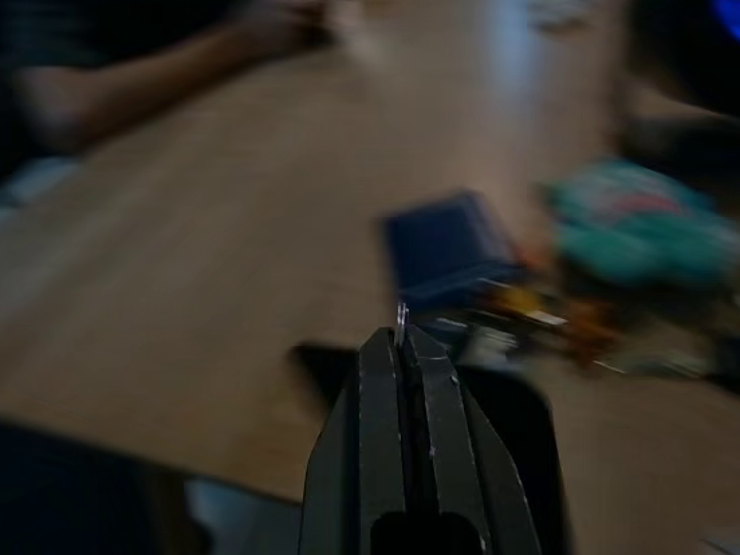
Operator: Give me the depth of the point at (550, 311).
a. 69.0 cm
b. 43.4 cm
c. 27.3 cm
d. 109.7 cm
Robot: c
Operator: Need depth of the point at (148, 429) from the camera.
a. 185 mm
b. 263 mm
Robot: b
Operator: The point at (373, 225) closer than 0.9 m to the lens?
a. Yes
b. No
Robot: a
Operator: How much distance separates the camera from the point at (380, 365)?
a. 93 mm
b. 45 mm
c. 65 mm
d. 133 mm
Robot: a
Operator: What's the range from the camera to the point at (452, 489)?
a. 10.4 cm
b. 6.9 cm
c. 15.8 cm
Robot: b
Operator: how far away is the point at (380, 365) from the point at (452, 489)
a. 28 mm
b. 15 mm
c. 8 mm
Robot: a
